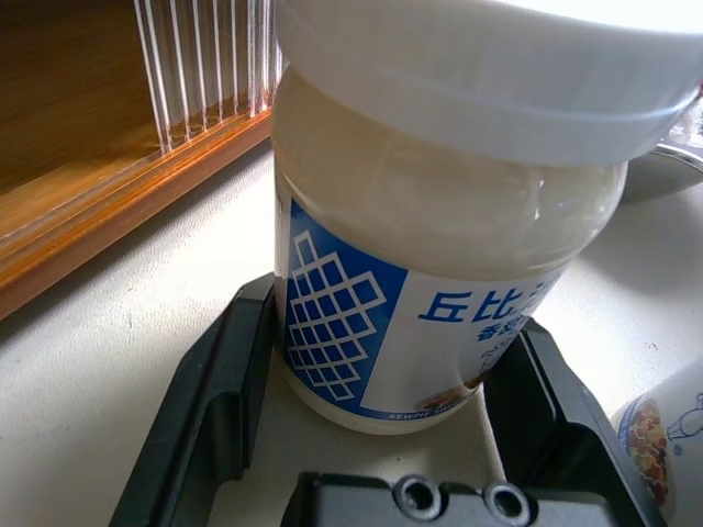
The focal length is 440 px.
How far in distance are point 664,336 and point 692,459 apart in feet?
0.23

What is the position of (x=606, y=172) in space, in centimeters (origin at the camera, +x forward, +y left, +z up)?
(5.9, -3.5, 1.3)

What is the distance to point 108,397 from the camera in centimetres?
10.0

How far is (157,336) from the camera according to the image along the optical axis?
0.369 ft

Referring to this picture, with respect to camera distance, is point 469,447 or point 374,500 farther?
point 469,447

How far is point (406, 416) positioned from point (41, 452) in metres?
0.08

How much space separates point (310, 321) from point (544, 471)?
50mm

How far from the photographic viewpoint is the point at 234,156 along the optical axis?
0.503ft

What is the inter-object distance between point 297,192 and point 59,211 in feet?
0.29

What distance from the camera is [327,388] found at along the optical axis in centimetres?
8.7

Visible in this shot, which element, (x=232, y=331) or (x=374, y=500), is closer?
(x=374, y=500)

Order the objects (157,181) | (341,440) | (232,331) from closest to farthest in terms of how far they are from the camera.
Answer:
(232,331) < (341,440) < (157,181)

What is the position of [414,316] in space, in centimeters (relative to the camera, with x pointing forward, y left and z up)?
(6.7, -1.0, -0.8)

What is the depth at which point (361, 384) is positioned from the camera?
0.08 m

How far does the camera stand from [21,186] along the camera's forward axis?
0.394 feet

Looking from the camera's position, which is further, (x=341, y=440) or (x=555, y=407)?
(x=341, y=440)

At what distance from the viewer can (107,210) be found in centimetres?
12.0

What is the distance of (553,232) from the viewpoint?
58 millimetres

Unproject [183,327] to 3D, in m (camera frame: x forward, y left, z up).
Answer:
(0.115, 0.045, -0.017)

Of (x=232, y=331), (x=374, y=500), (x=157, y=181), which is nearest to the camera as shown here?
(x=374, y=500)

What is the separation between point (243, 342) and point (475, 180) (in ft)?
0.16

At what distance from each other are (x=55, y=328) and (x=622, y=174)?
12.9 centimetres

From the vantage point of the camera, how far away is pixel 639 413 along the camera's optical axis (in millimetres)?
96
